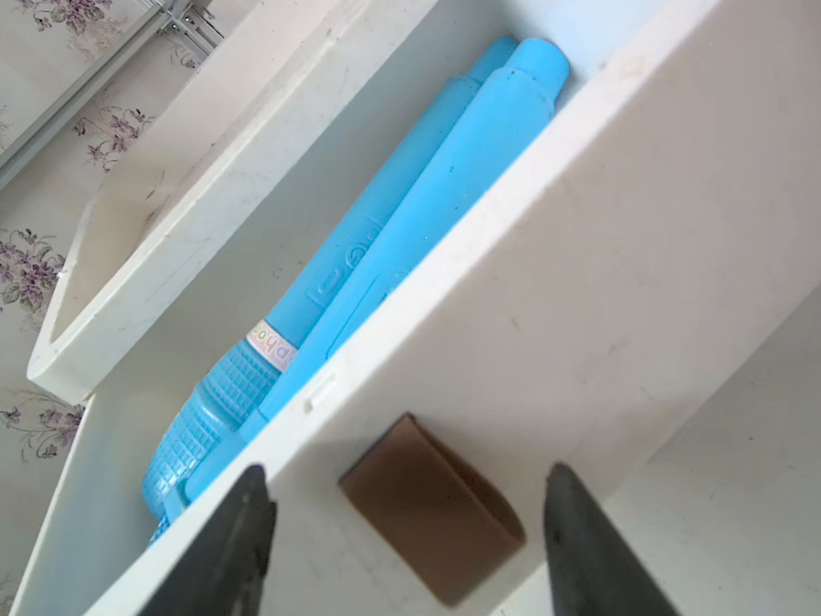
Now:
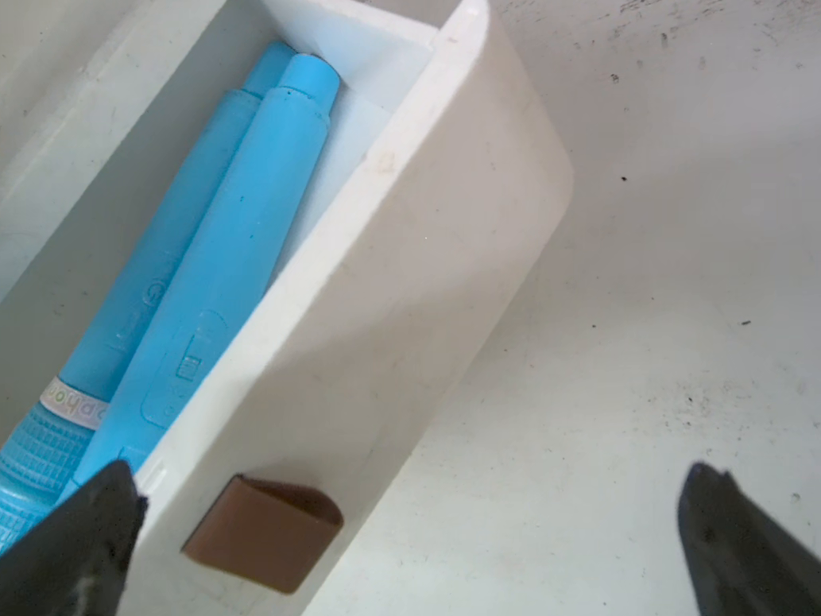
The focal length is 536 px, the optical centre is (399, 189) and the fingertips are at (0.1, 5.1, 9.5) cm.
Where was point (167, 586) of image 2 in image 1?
[318, 523]
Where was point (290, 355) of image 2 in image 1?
[486, 277]
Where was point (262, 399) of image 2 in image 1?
[447, 323]
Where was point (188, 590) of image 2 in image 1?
[339, 540]
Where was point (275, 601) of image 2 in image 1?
[431, 609]
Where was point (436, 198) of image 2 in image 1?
[692, 126]
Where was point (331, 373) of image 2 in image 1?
[533, 326]
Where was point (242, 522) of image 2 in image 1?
[406, 477]
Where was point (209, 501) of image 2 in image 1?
[375, 433]
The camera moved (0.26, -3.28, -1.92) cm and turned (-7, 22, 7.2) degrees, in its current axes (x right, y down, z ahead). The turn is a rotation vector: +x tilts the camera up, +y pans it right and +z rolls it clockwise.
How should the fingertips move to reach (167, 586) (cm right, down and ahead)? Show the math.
Same point in image 1: (318, 523)
Lens distortion: small, but non-square pixels can throw off triangulation
Depth by eye ≈ 12.7 cm
Right of the camera ≈ -5.5 cm
Down from the camera ≈ 8.8 cm
From the fingertips = (right, down, depth) − fingertips = (-5.5, 8.8, 12.7) − (0.1, 5.1, 9.5) = (-5.6, 3.7, 3.2) cm
Between the fingers? no
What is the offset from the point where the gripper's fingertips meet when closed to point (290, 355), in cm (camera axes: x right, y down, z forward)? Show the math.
Same point in image 1: (486, 277)
Lens distortion: small
Without the rotation = (486, 277) rotated by (7, -22, -7.2) degrees = (284, 212)
Parallax in y = 212 − 355 = -143 px
Pixels from centre = 212 − 189 = 23 px
Depth = (focal length × move down − pixels from centre × move ahead) ÷ parallax = (536 × (-3.28) − 23 × (-1.92)) ÷ (-143) = (-1758.08 − (-44.16)) ÷ (-143) = -1713.92 ÷ (-143) = 12.0 cm
Right of the camera ≈ -2.4 cm
Down from the camera ≈ 3.5 cm
From the fingertips = (right, down, depth) − fingertips = (-2.4, 3.5, 12.0) − (0.1, 5.1, 9.5) = (-2.5, -1.6, 2.5) cm
Between the fingers? no
